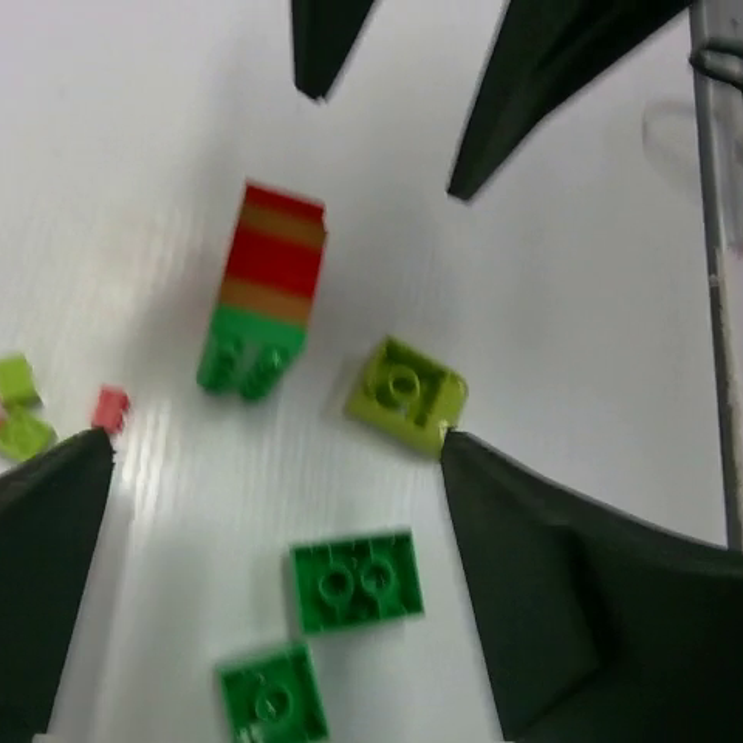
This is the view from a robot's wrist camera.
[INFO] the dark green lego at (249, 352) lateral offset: 1.0 cm to the left.
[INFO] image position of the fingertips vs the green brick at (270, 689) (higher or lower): Higher.
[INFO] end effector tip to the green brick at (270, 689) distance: 10.4 cm.
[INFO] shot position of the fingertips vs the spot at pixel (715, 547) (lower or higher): Higher.
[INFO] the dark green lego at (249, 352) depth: 20.2 cm.
